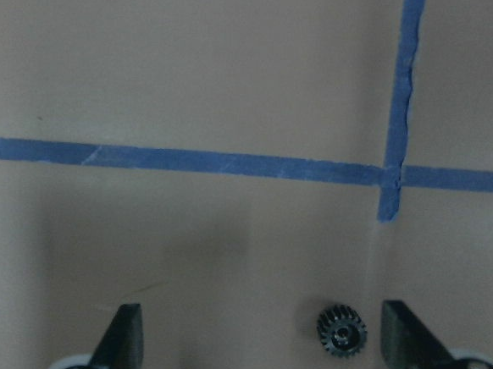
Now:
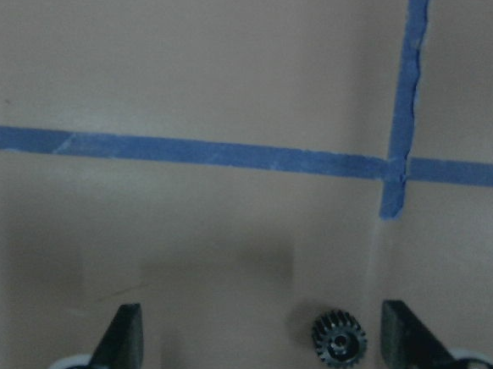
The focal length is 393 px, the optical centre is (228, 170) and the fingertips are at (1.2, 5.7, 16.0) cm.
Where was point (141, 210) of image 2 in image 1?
[160, 215]
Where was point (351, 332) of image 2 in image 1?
[353, 324]
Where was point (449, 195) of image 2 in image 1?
[440, 200]
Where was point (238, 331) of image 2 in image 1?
[250, 324]
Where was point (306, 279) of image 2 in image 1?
[311, 277]
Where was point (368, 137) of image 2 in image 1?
[365, 147]
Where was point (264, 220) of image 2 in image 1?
[272, 223]
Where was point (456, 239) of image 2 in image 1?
[448, 240]
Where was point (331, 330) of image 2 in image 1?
[334, 322]
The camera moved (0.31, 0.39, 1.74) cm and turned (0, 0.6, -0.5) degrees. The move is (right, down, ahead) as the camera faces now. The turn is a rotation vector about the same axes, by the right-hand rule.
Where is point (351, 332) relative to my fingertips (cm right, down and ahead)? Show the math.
Match in image 1: (353, 324)
Lens distortion: small
Without the rotation = (353, 324) rotated by (0, -0.6, 0.5) degrees = (347, 325)
Disparity in y = 325 - 332 = -7 px, too small to triangulate
Estimated depth ≈ 16.7 cm
Right of the camera = (x - centre x) × depth / focal length = (351 - 228) × 16.7 / 393 = 5.2 cm
Down from the camera = (y - centre y) × depth / focal length = (332 - 170) × 16.7 / 393 = 6.9 cm
Offset = (right, down, depth) - fingertips = (5.2, 6.9, 16.7) - (1.2, 5.7, 16.0) = (4.0, 1.2, 0.7) cm
Between the fingers? maybe
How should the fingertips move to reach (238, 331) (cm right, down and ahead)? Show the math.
Match in image 1: (250, 324)
Lens distortion: small
Without the rotation = (250, 324) rotated by (0, -0.6, 0.5) degrees = (245, 324)
Disparity in x = 245 - 238 = 7 px, too small to triangulate
Estimated depth ≈ 17.2 cm
Right of the camera = (x - centre x) × depth / focal length = (238 - 228) × 17.2 / 393 = 0.4 cm
Down from the camera = (y - centre y) × depth / focal length = (331 - 170) × 17.2 / 393 = 7.0 cm
Offset = (right, down, depth) - fingertips = (0.4, 7.0, 17.2) - (1.2, 5.7, 16.0) = (-0.8, 1.3, 1.2) cm
Between the fingers? maybe
